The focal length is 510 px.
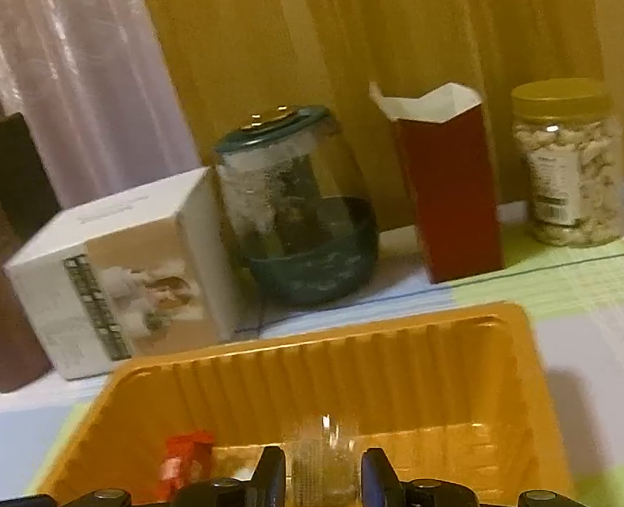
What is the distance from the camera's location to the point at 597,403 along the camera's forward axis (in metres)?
0.270

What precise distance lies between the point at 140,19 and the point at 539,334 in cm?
128.8

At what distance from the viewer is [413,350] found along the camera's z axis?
0.286 m

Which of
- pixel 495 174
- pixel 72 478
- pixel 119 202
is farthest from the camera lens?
pixel 495 174

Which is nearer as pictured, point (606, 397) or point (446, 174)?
point (606, 397)

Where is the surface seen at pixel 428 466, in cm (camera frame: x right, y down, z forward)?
(6.5, 11.7, 27.0)

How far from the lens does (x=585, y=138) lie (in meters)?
0.390

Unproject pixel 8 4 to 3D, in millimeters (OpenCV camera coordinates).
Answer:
(-876, -766, 1222)

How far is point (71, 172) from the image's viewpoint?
1.429 m

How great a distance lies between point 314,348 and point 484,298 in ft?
0.565

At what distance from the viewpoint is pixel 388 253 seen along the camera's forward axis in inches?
20.39

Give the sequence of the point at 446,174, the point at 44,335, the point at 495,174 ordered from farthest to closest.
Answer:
the point at 495,174, the point at 44,335, the point at 446,174

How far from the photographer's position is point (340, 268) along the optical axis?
1.441 feet

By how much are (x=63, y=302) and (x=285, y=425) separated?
0.808ft

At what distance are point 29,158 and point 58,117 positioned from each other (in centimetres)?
59.1

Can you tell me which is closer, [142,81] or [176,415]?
[176,415]

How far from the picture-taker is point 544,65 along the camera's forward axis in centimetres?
48.0

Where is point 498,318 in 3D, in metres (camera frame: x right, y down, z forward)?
(0.100, 0.033, 0.268)

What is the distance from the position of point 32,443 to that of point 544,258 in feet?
1.587

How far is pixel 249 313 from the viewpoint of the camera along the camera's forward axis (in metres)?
0.490

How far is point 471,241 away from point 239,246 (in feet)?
0.654

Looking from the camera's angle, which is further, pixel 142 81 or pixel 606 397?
pixel 142 81

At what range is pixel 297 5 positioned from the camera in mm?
473
